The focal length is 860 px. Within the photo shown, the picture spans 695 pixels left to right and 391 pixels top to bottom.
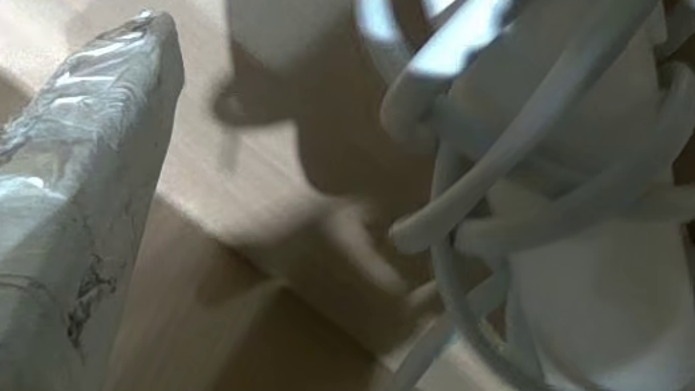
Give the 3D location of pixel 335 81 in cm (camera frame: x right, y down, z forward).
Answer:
(-0.2, -2.6, 19.2)

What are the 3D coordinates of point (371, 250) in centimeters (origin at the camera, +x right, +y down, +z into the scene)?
(0.7, 1.3, 21.8)

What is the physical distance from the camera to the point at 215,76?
0.645ft

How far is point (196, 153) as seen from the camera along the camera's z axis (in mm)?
210

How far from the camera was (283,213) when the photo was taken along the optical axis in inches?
8.52

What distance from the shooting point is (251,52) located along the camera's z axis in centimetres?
19.1

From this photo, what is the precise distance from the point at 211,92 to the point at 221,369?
64 millimetres

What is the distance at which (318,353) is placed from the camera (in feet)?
0.74

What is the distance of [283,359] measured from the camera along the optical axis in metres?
0.22

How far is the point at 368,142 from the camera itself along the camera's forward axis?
0.20 metres

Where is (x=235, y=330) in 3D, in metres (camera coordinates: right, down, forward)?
(-0.026, 0.032, 0.213)

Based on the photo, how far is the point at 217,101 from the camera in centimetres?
20.1

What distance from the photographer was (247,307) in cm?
22.0
